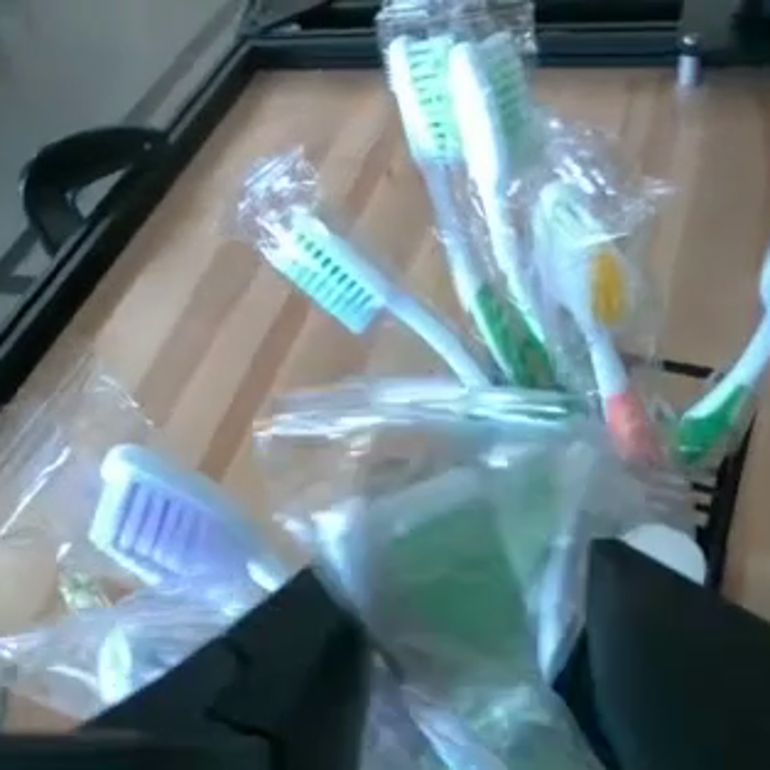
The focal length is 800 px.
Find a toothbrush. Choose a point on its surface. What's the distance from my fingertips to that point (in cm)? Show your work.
Where the fingertips would meet: at (487, 587), depth ≈ 11.0 cm
Toothbrush: at (172, 530), depth ≈ 12.1 cm
Forward = object depth - fingertip depth = 12.1 - 11.0 = 1.1 cm
Right of the fingertips ≈ -4.7 cm
Down from the fingertips ≈ -0.7 cm
Total distance = sqrt(forward^2 + right^2 + down^2) = sqrt(1.1^2 + (-4.7)^2 + (-0.7)^2) = 4.9 cm
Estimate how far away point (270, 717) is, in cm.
6.1
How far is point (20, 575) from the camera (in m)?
0.346
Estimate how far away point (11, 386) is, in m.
0.416
